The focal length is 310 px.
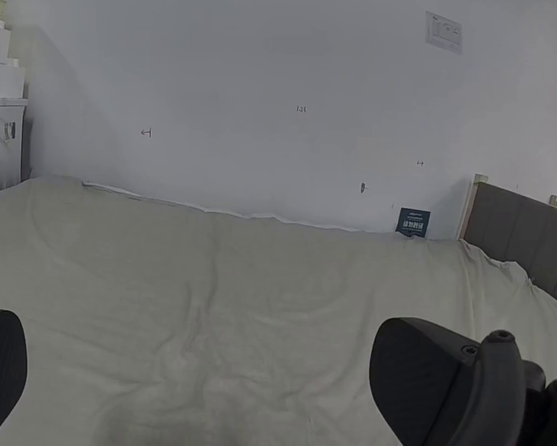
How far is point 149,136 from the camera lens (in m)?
1.200

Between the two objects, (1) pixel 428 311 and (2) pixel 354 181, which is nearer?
(1) pixel 428 311

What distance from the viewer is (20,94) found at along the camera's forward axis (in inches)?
37.66

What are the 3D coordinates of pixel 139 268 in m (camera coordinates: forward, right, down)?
(0.651, -0.309, 0.112)

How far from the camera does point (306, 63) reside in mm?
1181

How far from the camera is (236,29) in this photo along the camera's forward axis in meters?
1.101

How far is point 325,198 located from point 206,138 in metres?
0.581

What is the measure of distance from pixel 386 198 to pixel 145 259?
1104mm

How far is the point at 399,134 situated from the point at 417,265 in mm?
616

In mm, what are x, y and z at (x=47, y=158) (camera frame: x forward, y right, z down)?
(1166, -1101, -283)

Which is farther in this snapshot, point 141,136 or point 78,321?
point 141,136

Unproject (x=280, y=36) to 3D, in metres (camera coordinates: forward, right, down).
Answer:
(1.133, 0.042, -0.763)

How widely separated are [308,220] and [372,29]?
2.943ft

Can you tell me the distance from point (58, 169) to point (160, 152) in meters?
0.542

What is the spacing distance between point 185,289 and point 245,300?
0.425 feet

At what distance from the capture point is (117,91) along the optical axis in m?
1.120

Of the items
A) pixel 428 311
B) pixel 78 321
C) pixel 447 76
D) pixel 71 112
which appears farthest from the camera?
pixel 447 76

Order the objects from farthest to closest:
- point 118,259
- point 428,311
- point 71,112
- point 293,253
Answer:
point 71,112, point 293,253, point 428,311, point 118,259

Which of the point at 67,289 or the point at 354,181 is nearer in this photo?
the point at 67,289

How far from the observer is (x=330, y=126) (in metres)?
1.274

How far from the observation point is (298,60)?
1.172 metres

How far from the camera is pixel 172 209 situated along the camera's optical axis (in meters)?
1.086

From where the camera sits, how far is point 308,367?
498mm
